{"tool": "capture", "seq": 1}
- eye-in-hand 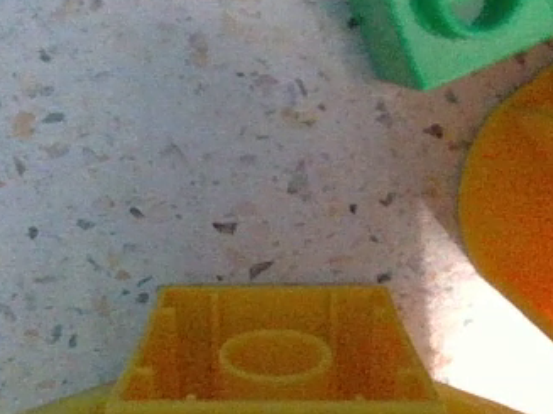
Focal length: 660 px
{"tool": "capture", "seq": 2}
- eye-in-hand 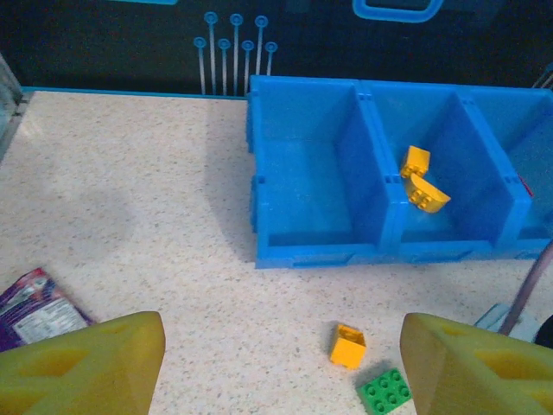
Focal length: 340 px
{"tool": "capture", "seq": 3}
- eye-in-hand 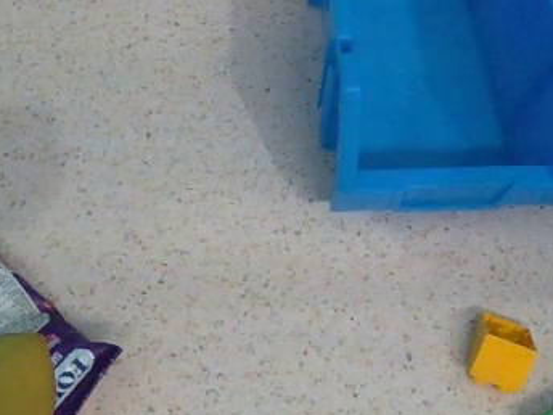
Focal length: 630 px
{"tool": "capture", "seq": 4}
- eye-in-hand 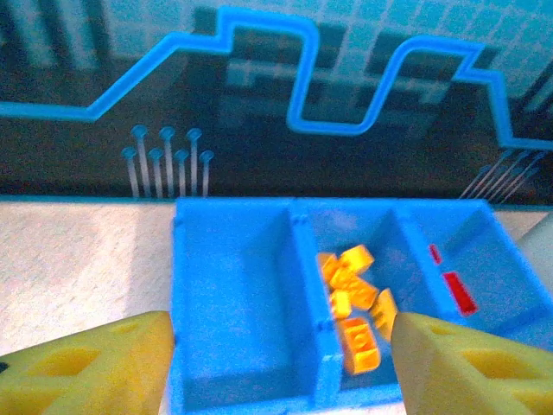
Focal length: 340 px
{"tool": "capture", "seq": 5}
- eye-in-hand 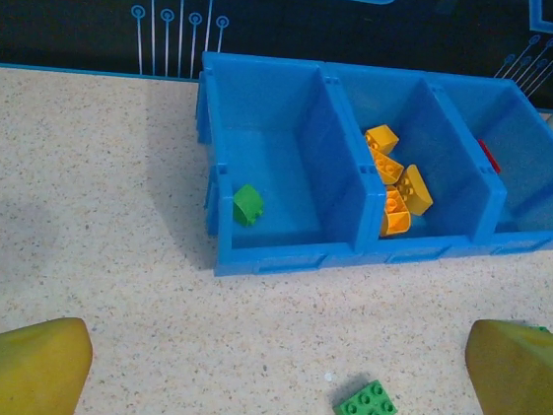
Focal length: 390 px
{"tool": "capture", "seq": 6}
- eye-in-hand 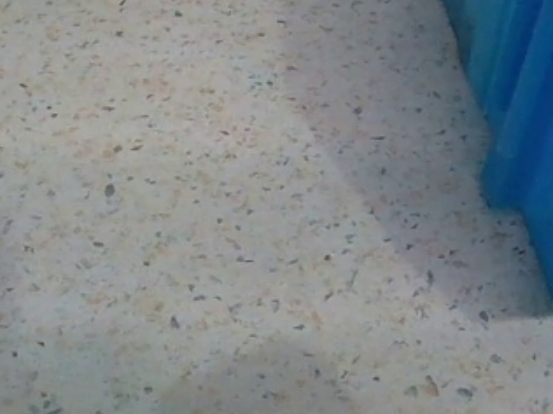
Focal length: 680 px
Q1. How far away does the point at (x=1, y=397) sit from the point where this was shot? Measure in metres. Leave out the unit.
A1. 0.182

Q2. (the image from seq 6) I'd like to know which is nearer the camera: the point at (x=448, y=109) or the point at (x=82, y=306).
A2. point at (x=82, y=306)

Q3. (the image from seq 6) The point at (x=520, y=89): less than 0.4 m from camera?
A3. Yes

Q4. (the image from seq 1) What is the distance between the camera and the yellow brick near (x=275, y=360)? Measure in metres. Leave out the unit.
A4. 0.080

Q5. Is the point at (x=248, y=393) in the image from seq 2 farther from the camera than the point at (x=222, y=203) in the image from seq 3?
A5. No

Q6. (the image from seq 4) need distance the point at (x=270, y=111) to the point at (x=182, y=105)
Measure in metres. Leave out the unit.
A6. 0.118

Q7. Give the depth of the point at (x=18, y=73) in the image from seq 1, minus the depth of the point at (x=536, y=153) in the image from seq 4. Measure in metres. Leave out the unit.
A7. -0.518

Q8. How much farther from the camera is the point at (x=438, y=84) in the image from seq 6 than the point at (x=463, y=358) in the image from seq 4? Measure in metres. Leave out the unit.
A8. 0.203

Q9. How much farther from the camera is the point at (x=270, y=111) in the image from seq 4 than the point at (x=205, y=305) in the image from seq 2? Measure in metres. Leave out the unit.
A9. 0.074

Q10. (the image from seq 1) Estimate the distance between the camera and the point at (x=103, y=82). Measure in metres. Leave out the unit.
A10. 0.084

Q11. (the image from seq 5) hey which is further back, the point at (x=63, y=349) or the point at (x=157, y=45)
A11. point at (x=157, y=45)

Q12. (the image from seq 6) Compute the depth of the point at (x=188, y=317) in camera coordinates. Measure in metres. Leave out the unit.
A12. 0.197

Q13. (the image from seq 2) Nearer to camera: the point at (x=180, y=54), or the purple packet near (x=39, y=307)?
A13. purple packet near (x=39, y=307)

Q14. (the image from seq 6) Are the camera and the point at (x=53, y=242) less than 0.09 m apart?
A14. No

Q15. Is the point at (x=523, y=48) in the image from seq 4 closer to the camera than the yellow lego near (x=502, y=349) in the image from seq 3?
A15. No

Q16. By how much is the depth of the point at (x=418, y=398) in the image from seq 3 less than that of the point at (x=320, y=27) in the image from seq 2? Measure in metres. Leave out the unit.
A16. 0.123

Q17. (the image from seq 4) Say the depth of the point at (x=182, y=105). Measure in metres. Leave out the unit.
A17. 0.440

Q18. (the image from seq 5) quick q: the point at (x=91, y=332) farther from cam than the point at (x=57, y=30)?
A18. No

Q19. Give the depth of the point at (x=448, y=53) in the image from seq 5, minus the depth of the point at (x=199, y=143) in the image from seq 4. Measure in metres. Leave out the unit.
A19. 0.143

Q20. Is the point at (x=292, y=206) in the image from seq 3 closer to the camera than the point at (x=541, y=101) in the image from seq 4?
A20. Yes

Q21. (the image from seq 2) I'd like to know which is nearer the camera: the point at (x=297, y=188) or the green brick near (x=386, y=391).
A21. green brick near (x=386, y=391)

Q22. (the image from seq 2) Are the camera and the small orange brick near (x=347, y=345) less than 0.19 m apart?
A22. No

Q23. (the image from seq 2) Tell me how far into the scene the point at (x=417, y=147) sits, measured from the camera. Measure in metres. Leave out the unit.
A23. 0.517

